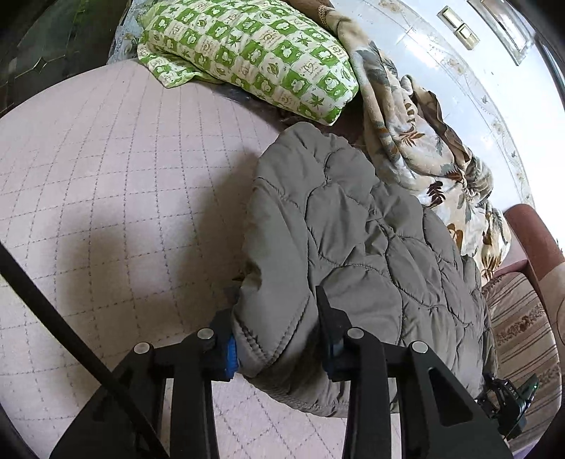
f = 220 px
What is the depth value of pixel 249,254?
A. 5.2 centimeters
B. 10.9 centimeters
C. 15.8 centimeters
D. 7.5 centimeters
B. 10.9 centimeters
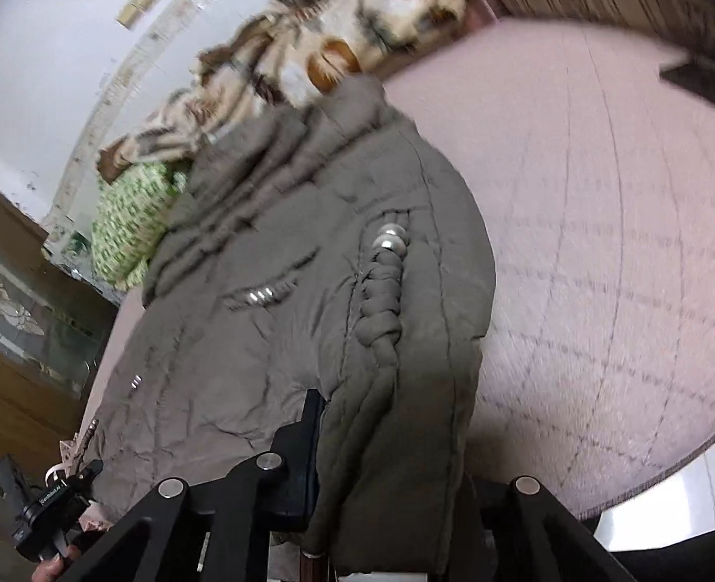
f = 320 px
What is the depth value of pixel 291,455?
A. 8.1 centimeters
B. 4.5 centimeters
A. 8.1 centimeters
